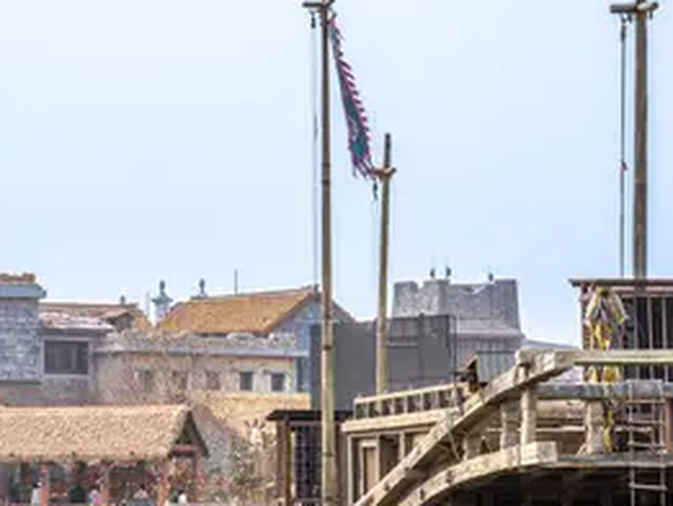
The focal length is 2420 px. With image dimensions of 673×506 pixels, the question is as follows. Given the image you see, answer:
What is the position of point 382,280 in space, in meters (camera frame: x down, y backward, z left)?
(0.39, -34.48, -0.66)

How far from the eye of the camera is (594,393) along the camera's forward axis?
65.7 ft

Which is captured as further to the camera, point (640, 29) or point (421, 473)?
point (640, 29)

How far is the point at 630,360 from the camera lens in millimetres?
19774

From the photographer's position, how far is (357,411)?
27553 millimetres

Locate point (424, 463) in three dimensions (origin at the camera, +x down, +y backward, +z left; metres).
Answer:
(1.93, -22.14, -0.80)

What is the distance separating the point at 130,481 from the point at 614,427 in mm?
49186

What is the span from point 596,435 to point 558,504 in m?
1.97

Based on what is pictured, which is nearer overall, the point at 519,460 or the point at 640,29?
the point at 519,460

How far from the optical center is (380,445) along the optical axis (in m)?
26.4

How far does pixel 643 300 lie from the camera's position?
2400cm

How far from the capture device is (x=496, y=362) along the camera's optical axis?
27833 mm

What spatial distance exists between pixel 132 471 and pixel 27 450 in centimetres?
402

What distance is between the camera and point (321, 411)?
3346 centimetres

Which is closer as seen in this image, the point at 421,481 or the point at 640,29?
the point at 421,481

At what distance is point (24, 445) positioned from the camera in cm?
6664

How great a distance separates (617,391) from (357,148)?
42.0 feet

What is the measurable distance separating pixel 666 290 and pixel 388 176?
11466 mm

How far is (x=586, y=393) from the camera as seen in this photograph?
20.0 m

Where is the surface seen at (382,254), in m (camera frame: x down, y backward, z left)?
(0.02, -34.77, -0.67)

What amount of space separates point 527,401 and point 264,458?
53.9 m
